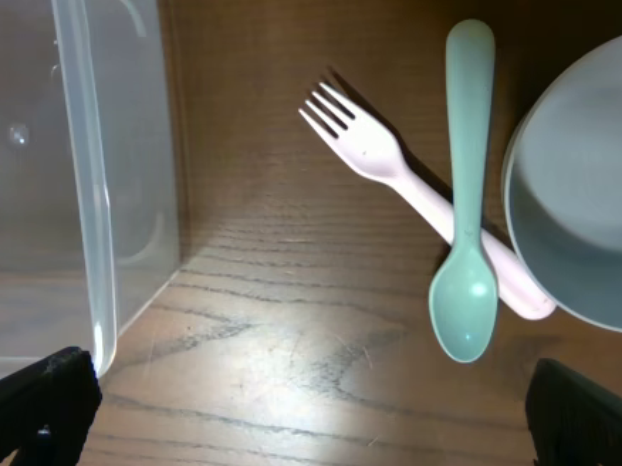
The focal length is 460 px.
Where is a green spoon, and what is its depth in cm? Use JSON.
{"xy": [462, 289], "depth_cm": 23.0}
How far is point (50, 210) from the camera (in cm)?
25.4
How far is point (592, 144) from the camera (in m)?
0.22
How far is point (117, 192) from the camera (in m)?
0.25
